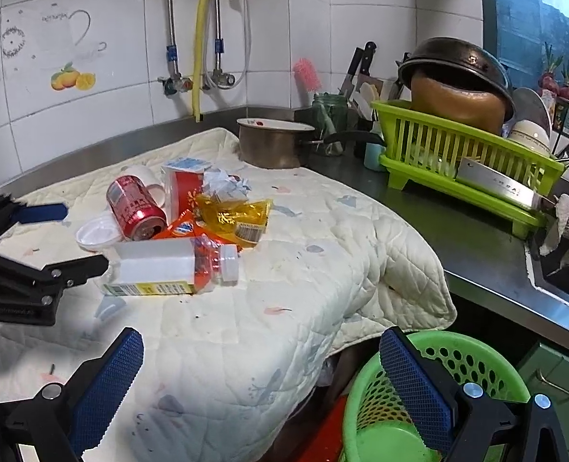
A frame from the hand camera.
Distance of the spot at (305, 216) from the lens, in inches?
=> Roughly 18 in.
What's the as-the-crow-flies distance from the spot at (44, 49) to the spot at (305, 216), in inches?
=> Roughly 23 in.
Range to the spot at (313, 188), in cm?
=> Roughly 56 cm.
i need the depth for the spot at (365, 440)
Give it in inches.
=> Roughly 16 in.
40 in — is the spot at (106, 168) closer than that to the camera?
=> Yes.
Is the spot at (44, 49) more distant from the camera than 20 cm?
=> Yes.
